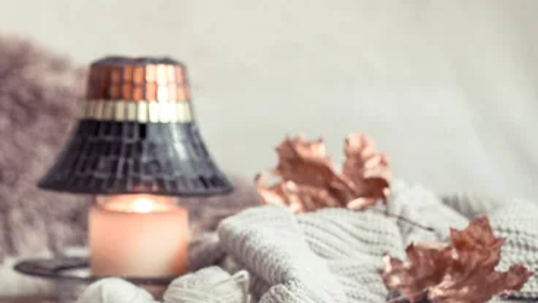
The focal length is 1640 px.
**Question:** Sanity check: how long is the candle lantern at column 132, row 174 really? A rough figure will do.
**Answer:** 0.2 m

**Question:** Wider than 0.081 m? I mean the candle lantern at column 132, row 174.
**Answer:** Yep

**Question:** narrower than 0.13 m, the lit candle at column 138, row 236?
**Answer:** Yep

